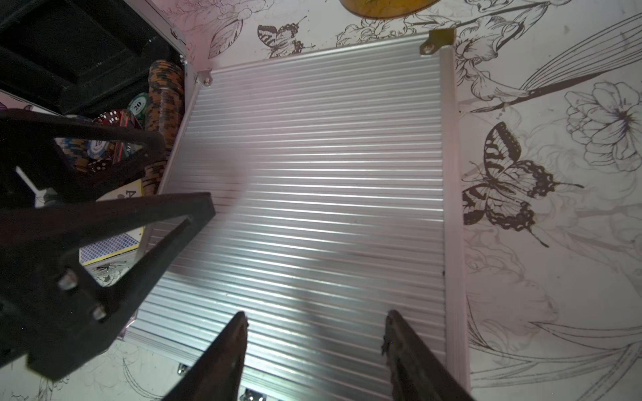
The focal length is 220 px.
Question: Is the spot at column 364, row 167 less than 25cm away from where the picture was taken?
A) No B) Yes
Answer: B

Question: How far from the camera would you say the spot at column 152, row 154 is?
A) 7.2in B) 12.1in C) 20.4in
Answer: A

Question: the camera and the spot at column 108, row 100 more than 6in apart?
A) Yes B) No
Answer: A

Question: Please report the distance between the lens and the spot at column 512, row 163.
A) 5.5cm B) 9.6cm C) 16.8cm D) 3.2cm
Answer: C

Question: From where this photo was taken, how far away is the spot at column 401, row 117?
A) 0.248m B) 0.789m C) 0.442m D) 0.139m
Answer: D

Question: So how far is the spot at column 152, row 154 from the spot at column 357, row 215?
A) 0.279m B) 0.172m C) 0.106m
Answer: B

